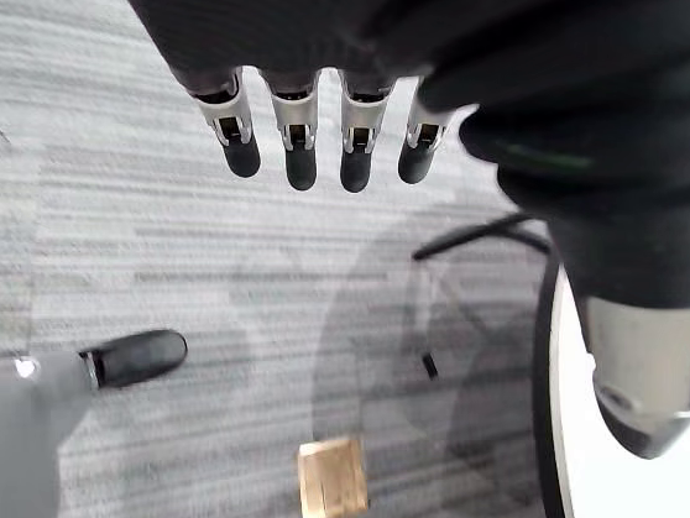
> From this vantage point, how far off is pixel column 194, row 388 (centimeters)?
53.0 centimeters
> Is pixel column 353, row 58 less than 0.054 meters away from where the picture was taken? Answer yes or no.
No
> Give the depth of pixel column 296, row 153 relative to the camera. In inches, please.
6.8 inches
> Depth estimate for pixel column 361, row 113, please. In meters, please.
0.141 meters
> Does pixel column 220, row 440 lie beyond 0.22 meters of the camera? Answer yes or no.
Yes
